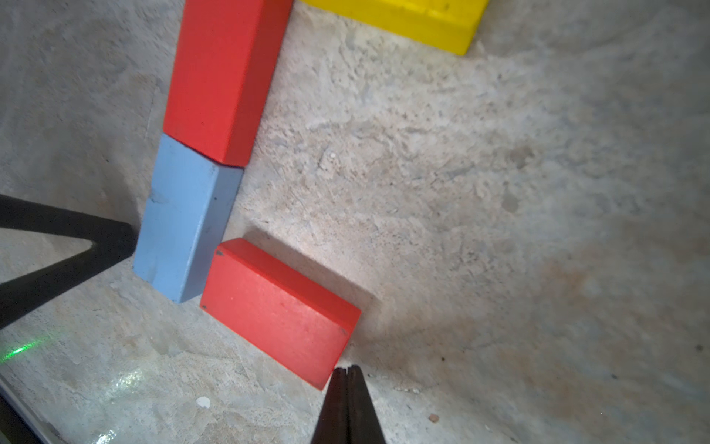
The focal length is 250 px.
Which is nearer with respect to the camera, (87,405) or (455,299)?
(455,299)

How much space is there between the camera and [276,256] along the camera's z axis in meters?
0.109

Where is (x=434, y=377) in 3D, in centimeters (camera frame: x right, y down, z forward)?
(3.5, 5.3, 9.7)

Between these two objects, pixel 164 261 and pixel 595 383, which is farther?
pixel 164 261

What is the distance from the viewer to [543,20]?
70mm

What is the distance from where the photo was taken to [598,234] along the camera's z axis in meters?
0.075

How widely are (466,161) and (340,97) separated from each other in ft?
0.158

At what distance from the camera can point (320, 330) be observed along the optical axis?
87 mm

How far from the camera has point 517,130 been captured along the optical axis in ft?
0.250

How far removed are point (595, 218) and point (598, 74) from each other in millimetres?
38

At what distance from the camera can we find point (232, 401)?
0.132 meters

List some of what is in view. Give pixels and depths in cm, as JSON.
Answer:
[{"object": "blue block", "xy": [180, 226], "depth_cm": 10.0}]

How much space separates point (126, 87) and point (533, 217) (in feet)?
0.584

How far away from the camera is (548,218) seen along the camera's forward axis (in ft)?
0.255

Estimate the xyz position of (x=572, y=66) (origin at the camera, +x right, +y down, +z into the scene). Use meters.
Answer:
(0.064, -0.044, 0.070)

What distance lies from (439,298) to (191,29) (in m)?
0.124

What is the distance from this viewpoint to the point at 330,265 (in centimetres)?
10.2
